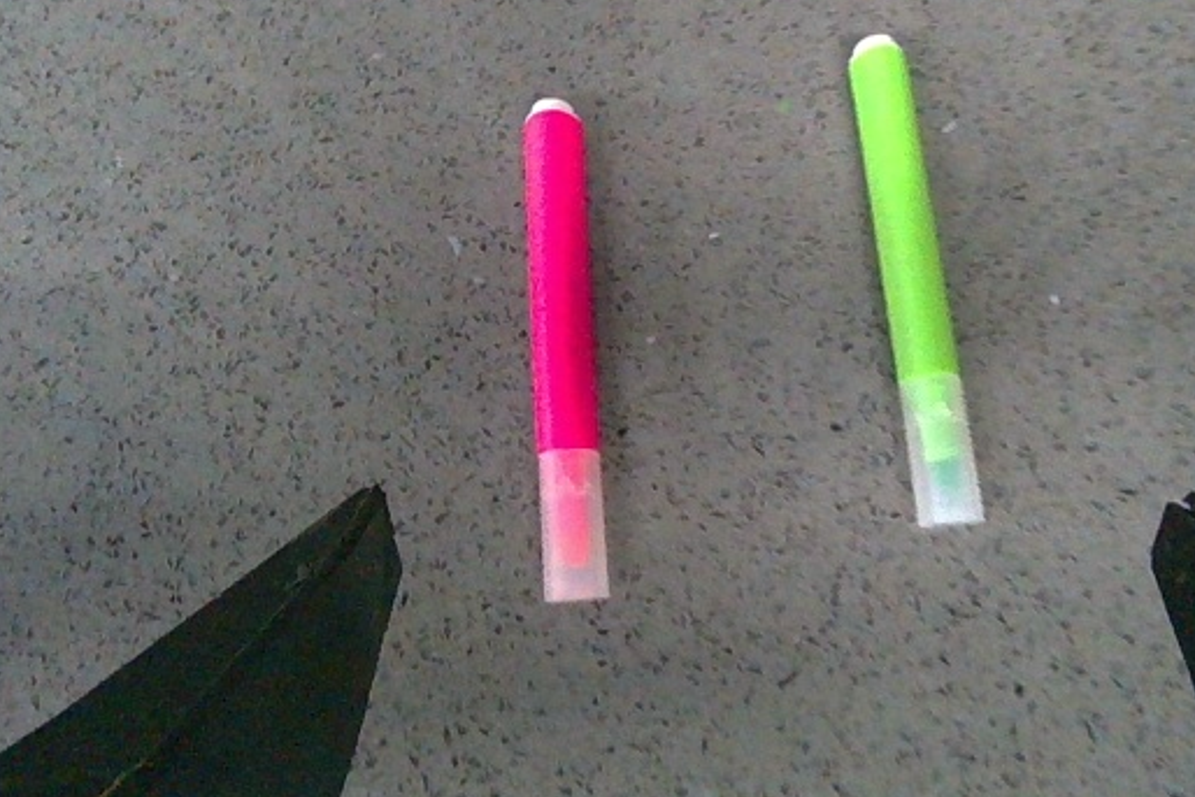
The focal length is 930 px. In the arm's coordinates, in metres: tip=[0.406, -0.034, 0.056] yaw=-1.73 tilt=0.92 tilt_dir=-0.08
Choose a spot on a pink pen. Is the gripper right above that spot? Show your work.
Pink pen: pixel (566, 370)
Going straight down, the gripper lands at: (764, 611)
Error right in the picture ≈ -0.048 m
Error up in the picture ≈ 0.055 m
Picture right, in the arm's axes = (cos(yaw), sin(yaw)) = (cos(-1.73), sin(-1.73)) = (-0.159, -0.987)
Picture up, in the arm's axes = (-sin(yaw), cos(yaw)) = (0.987, -0.159)
Move = error right × picture right + error up × picture up = -0.048 × (-0.159, -0.987) + 0.055 × (0.987, -0.159) = (0.062, 0.039) m
Goal = tip + move = (0.406, -0.034) + (0.062, 0.039) = (0.468, 0.005) m
Length of the move = √(0.062² + 0.039²) = 0.073 m
Lined up (within 0.02 m)? 0.073 ≥ 0.02, so no
